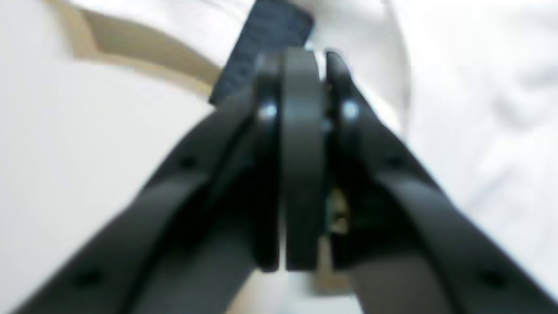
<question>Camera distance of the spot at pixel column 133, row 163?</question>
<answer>around 201 mm</answer>
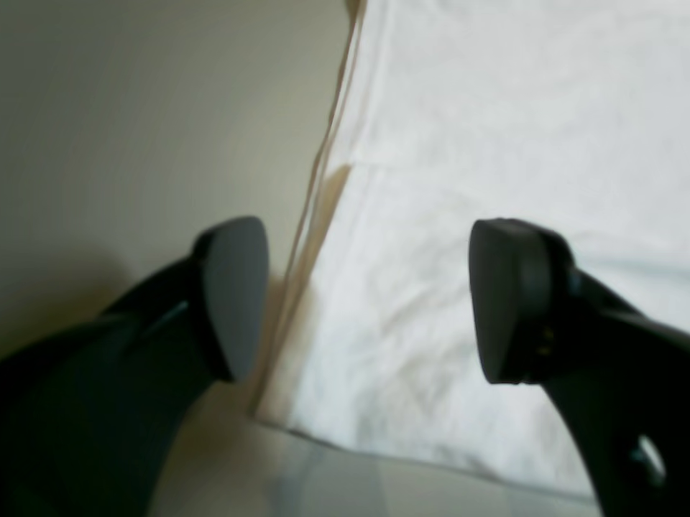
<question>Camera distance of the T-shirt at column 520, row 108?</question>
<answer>around 231 mm</answer>
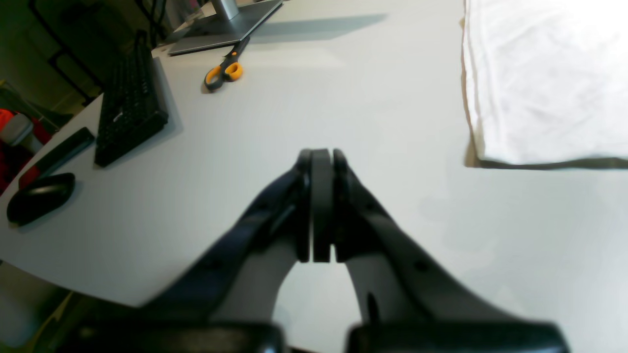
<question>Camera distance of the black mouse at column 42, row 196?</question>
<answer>around 378 mm</answer>
